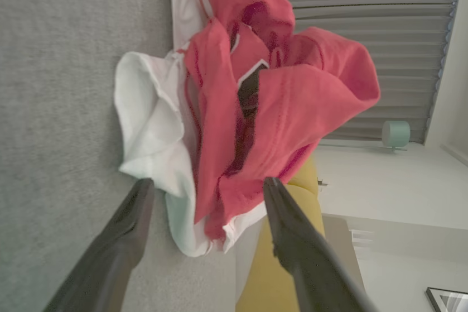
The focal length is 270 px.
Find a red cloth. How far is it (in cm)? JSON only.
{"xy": [317, 89], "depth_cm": 14.3}
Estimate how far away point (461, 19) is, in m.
2.689
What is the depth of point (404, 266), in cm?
178.6
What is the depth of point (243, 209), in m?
0.171
